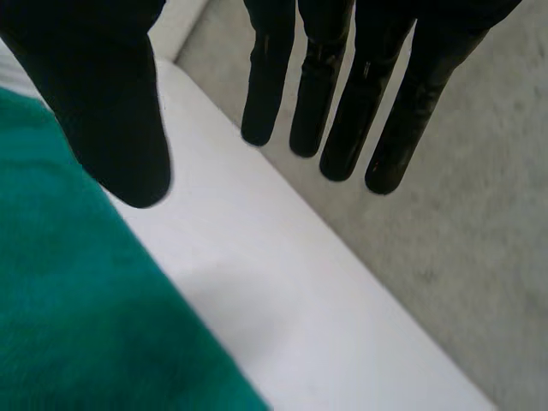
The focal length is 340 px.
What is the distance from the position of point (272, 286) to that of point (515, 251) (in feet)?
1.232

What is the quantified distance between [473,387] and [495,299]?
146mm

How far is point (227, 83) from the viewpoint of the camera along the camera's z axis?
0.794 metres

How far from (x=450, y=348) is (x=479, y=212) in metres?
0.229

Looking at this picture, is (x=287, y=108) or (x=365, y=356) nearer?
(x=365, y=356)

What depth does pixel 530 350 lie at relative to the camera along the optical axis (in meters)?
0.500

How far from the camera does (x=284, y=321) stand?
415 mm

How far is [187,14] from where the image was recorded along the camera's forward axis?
0.801m

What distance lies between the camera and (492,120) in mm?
520

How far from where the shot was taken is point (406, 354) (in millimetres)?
502

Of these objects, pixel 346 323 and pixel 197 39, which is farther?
pixel 197 39

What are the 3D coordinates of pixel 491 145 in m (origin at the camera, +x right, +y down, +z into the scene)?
(0.345, -0.089, 0.521)

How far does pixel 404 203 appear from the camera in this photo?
59.1cm

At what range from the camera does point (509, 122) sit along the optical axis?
510 mm

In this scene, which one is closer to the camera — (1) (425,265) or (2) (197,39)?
(1) (425,265)

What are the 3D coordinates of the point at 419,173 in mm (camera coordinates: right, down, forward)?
(256, -50, 578)

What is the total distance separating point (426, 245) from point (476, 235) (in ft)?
0.249

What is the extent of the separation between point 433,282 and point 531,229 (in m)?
0.164

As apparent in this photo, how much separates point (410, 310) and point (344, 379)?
24.2cm

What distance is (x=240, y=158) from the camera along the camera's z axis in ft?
2.112

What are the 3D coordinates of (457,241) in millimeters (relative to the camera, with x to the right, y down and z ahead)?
(305, 63, 548)
